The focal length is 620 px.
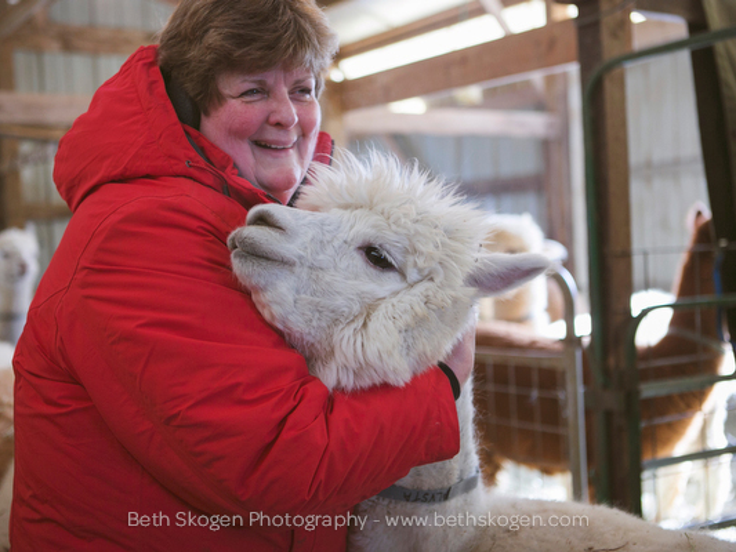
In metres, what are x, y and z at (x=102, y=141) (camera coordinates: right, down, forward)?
(-0.53, -0.27, 1.23)

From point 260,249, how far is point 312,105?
591mm

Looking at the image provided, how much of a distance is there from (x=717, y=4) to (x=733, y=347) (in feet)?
4.68

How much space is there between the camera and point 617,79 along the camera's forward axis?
100 inches

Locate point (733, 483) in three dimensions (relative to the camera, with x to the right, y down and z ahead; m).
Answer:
(2.62, 1.49, 4.50)

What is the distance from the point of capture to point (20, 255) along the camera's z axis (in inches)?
199

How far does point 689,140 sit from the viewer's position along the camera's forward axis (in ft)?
27.6

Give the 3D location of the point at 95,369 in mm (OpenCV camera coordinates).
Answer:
(-471, 161, 1066)

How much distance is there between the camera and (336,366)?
4.19ft

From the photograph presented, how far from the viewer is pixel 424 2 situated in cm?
686

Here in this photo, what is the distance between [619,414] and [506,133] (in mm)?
6464

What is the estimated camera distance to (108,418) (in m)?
1.09

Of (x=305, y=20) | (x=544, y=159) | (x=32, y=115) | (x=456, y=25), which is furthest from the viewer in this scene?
(x=544, y=159)

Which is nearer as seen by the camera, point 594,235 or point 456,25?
point 594,235

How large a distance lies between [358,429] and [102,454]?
1.58 ft

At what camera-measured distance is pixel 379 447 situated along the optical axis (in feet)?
3.64

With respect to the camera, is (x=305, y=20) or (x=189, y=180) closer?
(x=189, y=180)

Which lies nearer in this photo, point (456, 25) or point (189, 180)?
point (189, 180)

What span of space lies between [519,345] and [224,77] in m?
2.74

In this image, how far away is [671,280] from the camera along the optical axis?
8693mm

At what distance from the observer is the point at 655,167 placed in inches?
345

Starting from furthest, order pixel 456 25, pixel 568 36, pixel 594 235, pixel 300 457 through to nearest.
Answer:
pixel 456 25 → pixel 568 36 → pixel 594 235 → pixel 300 457

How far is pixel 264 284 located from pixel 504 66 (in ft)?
10.9
